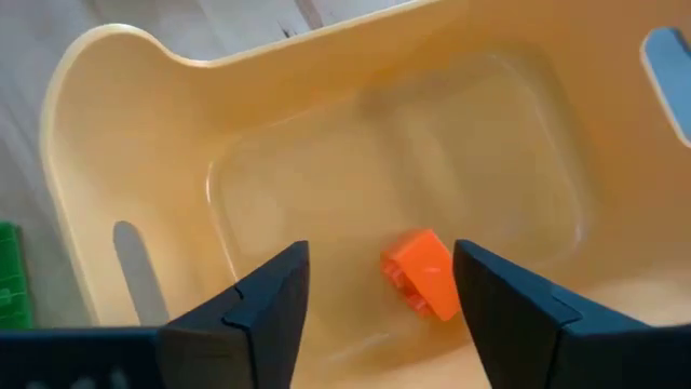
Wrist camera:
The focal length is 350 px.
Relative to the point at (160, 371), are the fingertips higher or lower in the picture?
higher
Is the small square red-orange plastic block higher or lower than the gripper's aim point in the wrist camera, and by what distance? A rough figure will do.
19 mm down
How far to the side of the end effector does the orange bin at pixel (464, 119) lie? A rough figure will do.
49 mm to the right
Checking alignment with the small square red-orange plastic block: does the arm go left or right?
right
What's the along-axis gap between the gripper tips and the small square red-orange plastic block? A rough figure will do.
29 mm
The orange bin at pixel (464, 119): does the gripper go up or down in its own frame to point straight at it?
up
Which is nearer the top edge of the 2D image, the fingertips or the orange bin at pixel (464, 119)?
the orange bin at pixel (464, 119)
